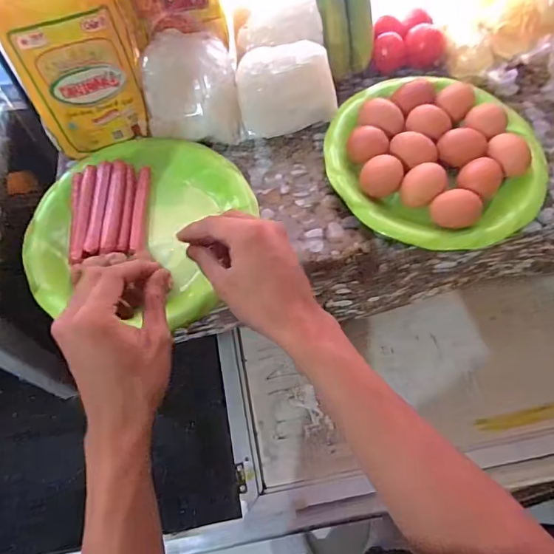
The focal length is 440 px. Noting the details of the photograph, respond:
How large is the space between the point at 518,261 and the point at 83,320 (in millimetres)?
568

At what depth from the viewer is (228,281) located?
362 millimetres

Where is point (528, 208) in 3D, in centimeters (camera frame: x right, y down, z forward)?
(26.8, -7.3, 47.3)

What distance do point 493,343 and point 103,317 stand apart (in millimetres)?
612

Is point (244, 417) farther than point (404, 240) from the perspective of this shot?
Yes

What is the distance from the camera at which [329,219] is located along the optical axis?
49.5cm

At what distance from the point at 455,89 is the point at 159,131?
35.0 cm

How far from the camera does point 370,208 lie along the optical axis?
472 mm

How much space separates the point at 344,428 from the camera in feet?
1.104

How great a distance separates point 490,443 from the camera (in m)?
0.652

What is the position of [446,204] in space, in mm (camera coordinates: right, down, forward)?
(172, -73, 450)

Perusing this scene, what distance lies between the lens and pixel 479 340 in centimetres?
66.4

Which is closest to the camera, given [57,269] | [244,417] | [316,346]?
[316,346]

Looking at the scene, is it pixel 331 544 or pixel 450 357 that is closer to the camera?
pixel 450 357

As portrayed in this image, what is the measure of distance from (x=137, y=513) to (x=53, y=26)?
43.7cm

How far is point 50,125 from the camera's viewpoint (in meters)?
0.494

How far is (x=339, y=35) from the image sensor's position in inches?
21.18

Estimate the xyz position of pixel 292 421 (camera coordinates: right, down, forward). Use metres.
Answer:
(0.021, 0.197, 0.605)

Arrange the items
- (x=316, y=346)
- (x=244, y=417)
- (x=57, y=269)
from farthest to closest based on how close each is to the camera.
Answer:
1. (x=244, y=417)
2. (x=57, y=269)
3. (x=316, y=346)

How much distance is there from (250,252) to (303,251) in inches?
5.37

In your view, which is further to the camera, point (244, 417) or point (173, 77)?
point (244, 417)

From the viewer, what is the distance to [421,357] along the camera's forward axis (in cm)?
66.3

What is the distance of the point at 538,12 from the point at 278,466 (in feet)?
2.117
